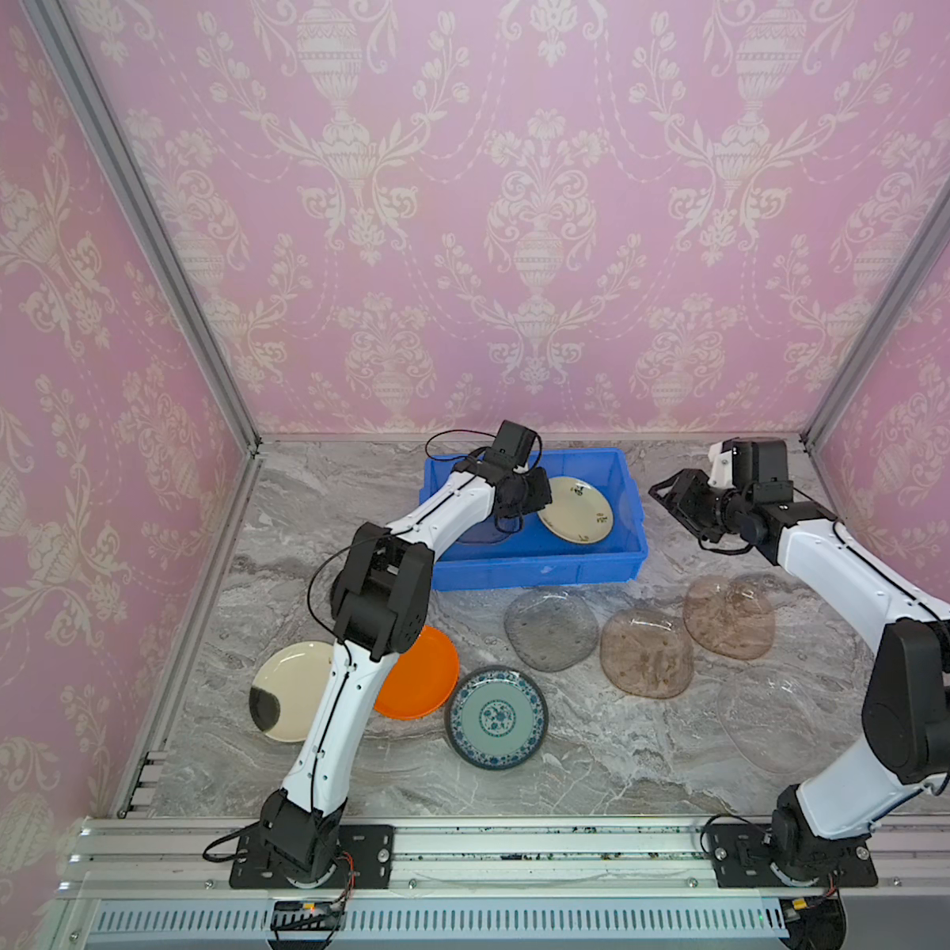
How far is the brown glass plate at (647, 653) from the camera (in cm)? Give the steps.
Real span: about 15.3 cm
Endpoints: (647, 606), (647, 700)
Apparent span = 700 - 606 = 94 px
Focal length: about 590 px
Distance = focal length * real span / apparent span = 590 * 15.3 / 94 = 96.0 cm
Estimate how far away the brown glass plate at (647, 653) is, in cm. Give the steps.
Real span: about 15.4 cm
Endpoints: (598, 653), (696, 653)
Apparent span = 696 - 598 = 98 px
Distance = focal length * real span / apparent span = 590 * 15.4 / 98 = 92.7 cm
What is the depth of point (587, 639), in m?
0.940
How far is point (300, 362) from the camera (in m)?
1.130
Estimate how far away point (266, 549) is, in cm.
106.9
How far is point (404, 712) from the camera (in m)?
0.864
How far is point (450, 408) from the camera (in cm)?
121.9
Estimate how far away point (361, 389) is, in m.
1.180
